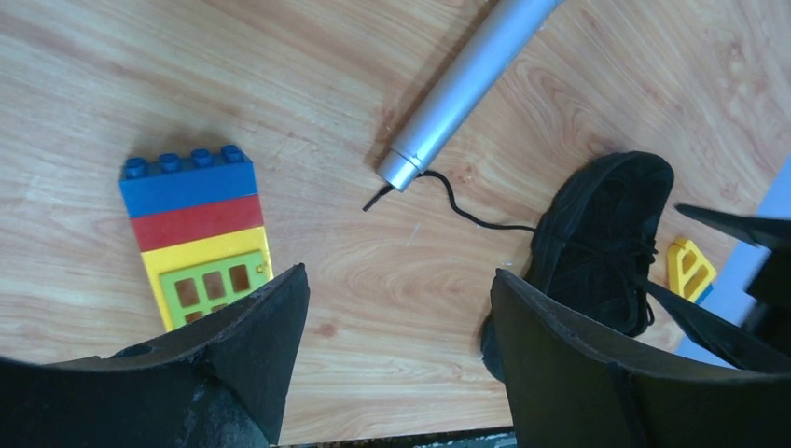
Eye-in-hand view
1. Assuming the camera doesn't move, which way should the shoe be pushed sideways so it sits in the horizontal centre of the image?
left
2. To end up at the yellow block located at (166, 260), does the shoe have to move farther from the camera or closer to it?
closer
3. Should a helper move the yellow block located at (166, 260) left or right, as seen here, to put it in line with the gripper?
right
